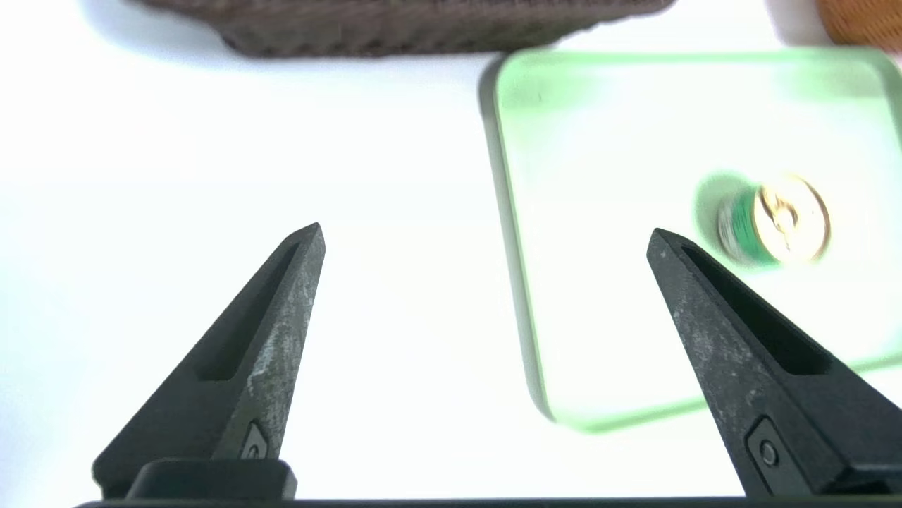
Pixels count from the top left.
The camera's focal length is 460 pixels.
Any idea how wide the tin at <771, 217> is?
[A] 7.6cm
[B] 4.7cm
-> [A]
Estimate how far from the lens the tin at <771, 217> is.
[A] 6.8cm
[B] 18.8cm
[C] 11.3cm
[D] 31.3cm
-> [D]
